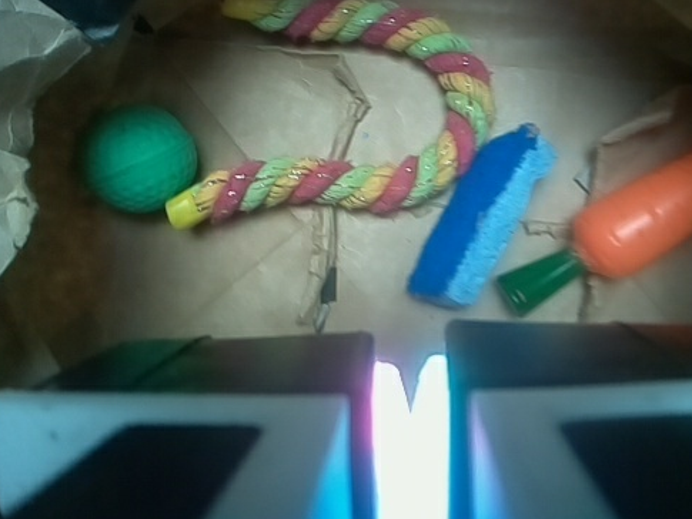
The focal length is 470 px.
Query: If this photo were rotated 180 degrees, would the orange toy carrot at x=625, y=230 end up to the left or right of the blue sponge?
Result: left
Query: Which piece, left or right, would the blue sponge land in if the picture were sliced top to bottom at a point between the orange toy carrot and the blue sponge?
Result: left
